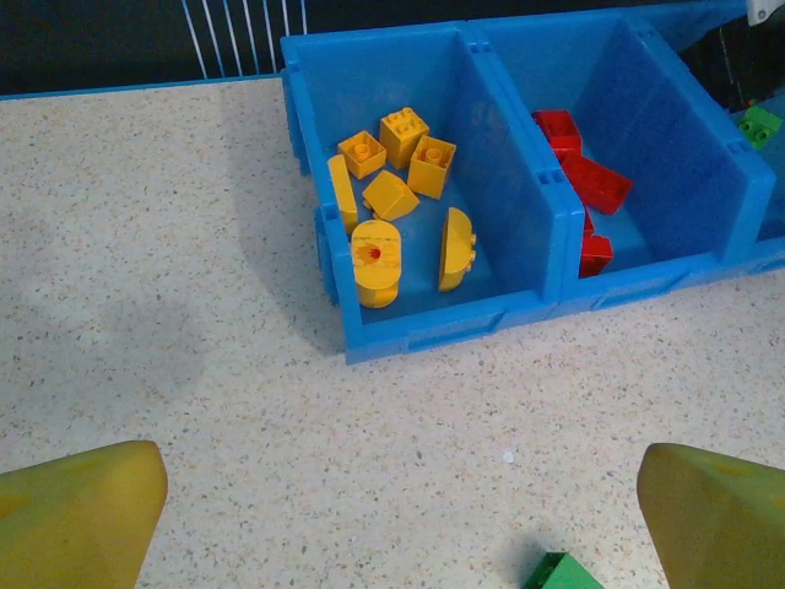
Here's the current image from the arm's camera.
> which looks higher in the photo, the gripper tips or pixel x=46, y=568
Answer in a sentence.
In the photo, the gripper tips appear higher than pixel x=46, y=568.
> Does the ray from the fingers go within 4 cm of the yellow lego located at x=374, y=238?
nope
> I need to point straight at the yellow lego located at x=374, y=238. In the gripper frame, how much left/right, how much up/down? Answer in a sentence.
The gripper should go 2.0 cm to the left and 5.9 cm down.
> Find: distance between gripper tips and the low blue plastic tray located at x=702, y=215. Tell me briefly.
About 38.0 cm.
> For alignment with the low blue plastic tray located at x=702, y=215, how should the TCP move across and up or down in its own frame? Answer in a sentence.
The gripper should go 23.6 cm to the right and 4.1 cm down.
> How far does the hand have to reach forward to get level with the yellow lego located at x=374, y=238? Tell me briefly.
Still 28.5 cm.
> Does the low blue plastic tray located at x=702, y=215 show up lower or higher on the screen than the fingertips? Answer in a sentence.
The low blue plastic tray located at x=702, y=215 is higher in the 2D image.
